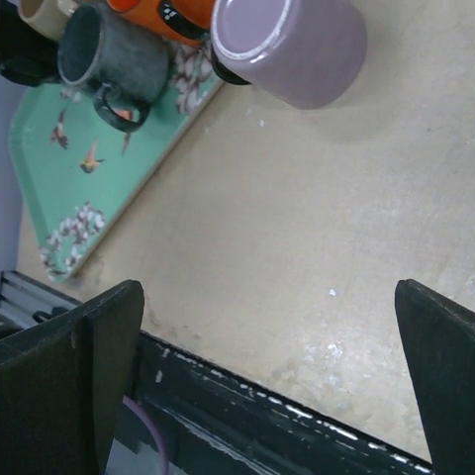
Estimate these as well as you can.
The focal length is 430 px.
Direction to move the gripper sideways, away from the orange mug at pixel (187, 30): right.
The horizontal direction the orange mug at pixel (187, 30) must move in the image to reach the mauve mug at pixel (290, 44) is right.
